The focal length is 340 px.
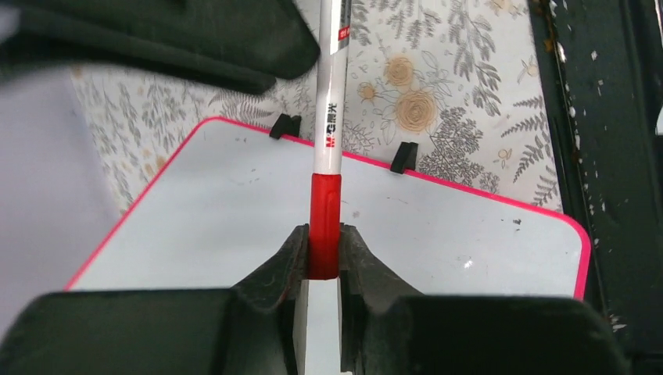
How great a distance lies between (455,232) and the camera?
0.938 feet

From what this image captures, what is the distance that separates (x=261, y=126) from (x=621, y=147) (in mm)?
363

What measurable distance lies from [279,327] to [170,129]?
53.5 cm

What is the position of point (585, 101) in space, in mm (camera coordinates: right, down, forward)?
(203, -72, 268)

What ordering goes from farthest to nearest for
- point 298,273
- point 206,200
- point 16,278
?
point 16,278, point 206,200, point 298,273

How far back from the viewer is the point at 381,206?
1.020 ft

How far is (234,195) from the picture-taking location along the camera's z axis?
34.8cm

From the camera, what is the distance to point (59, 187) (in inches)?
22.81

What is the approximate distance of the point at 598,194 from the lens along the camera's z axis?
0.278 m

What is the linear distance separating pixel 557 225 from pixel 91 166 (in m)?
0.737

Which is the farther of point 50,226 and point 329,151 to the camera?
point 50,226

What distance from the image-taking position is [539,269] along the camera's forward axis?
0.259 metres

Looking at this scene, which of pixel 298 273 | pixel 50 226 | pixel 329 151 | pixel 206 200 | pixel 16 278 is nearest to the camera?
pixel 298 273

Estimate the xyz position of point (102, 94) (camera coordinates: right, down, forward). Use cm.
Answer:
(-39.8, -16.6, 57.3)

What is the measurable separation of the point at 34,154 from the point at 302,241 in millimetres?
665

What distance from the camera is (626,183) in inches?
10.52

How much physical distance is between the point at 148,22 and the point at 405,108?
11.46 inches

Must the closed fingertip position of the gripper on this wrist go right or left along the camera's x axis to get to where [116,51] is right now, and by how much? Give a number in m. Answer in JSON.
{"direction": "left", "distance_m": 0.047}

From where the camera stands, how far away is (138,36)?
7.3 cm

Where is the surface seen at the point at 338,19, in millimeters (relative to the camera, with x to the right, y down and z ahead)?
(2, -56, 110)

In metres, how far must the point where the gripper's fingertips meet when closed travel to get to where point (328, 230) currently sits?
0.031

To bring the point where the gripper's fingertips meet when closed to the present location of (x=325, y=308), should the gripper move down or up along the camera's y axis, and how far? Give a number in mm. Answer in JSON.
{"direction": "down", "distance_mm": 76}

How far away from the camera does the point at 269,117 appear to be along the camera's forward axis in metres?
0.419

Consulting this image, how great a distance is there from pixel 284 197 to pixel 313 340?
0.137 metres

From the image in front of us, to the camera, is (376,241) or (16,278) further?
(16,278)

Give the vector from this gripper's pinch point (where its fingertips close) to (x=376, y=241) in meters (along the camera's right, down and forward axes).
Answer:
(0.040, 0.026, 0.146)

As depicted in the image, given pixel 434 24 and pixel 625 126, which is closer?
pixel 625 126
